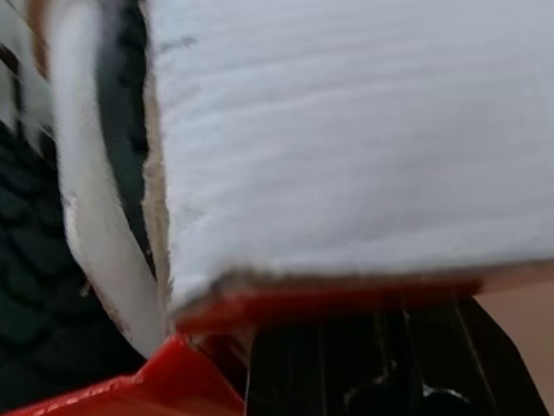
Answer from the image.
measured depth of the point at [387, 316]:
7 cm.
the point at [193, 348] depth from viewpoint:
8 cm.
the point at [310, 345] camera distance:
7 cm.
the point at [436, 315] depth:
7 cm.
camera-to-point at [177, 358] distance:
8 cm.
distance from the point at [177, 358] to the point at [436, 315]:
3 cm.
